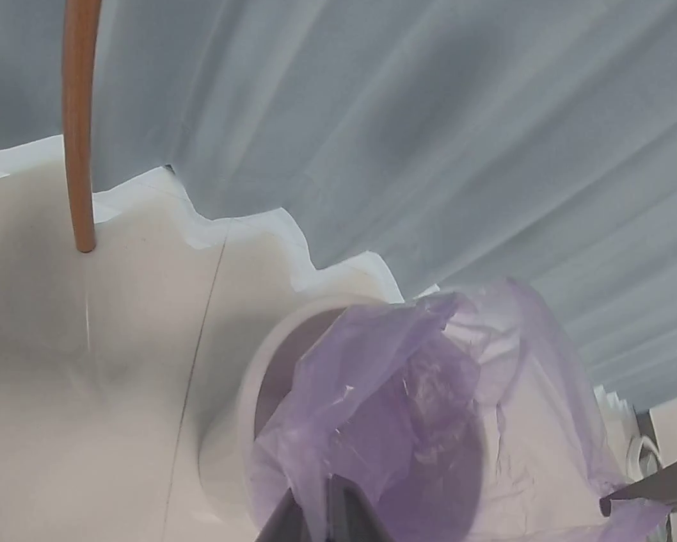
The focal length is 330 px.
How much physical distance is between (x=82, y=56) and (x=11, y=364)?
32.6 cm

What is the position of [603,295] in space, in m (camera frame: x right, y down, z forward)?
(0.600, 0.040, 0.639)

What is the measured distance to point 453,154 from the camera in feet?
1.235

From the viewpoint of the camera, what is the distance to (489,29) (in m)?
0.314

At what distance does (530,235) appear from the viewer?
59.8 centimetres

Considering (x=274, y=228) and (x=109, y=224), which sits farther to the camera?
(x=274, y=228)

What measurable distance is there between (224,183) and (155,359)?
0.813 ft

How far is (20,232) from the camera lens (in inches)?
13.22

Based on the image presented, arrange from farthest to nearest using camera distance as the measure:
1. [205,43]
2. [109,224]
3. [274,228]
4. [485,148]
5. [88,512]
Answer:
1. [274,228]
2. [485,148]
3. [109,224]
4. [205,43]
5. [88,512]

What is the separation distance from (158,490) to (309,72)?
0.490 metres

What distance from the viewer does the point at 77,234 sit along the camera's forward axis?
35.0cm

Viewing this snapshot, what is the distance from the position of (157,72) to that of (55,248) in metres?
0.263

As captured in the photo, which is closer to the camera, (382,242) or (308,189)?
(308,189)

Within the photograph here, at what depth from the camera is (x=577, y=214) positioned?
1.752 feet

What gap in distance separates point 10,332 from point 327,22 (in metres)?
0.483

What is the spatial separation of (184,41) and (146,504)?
528 millimetres

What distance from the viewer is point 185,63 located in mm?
359

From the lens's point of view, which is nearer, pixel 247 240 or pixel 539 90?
pixel 539 90

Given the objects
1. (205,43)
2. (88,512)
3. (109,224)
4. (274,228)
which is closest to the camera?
(88,512)

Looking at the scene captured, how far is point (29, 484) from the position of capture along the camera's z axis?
20.8 cm

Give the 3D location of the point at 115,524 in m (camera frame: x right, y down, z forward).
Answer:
(-0.231, 0.258, 0.238)

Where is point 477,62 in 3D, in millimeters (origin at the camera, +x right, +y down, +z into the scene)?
(154, -233, 327)

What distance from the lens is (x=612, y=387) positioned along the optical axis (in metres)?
1.079
